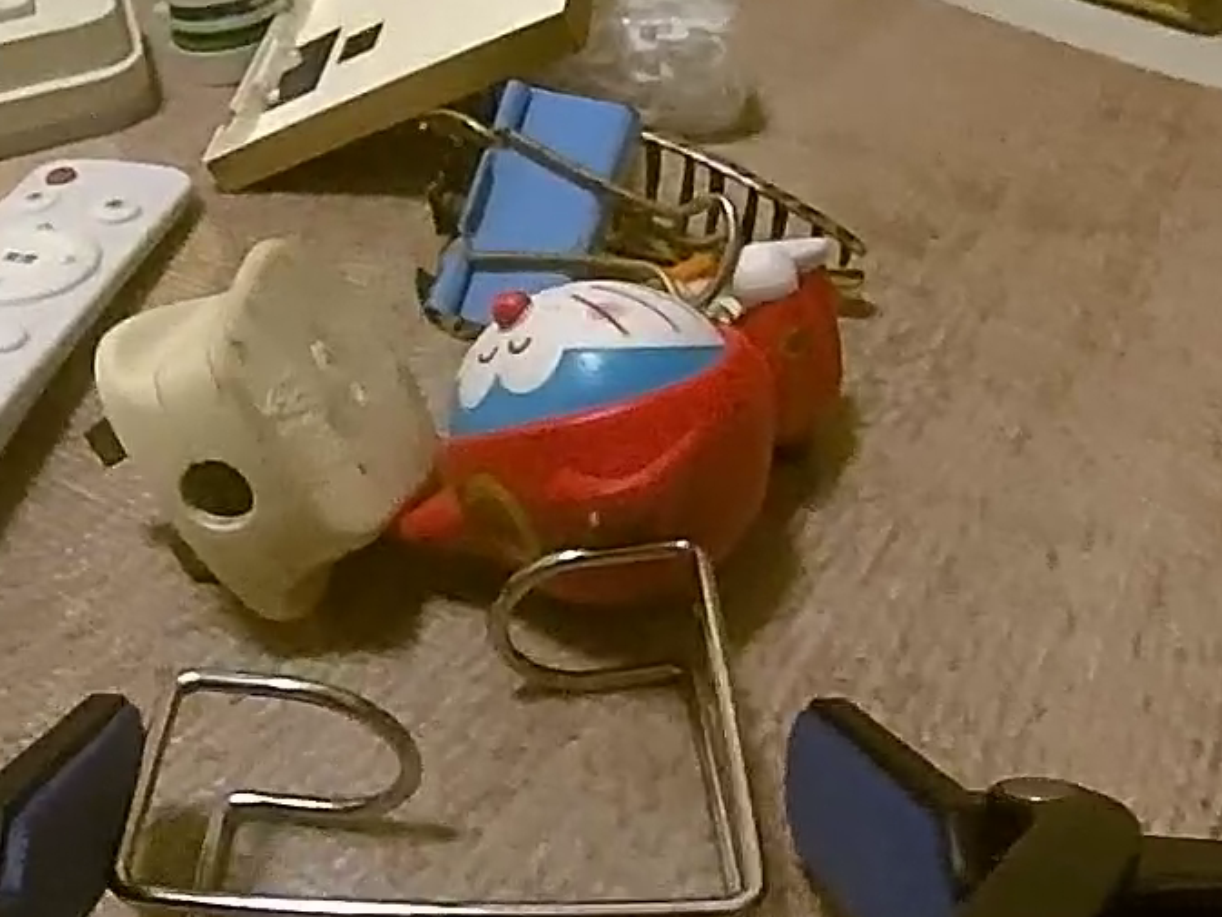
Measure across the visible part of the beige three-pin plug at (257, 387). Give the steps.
True size: about 4.1 cm
Edges: (182, 300), (382, 531)
Apparent size = sqrt((382 - 182)^2 + (531 - 300)^2) = 306 px
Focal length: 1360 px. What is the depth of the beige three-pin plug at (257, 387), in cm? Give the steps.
Depth = focal length * true size / apparent size = 1360 * 4.1 / 306 = 18.2 cm
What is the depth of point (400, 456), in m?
0.188
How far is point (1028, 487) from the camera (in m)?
0.204
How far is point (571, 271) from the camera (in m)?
0.206
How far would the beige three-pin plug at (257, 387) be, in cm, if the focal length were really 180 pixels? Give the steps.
Depth = focal length * true size / apparent size = 180 * 4.1 / 306 = 2.4 cm
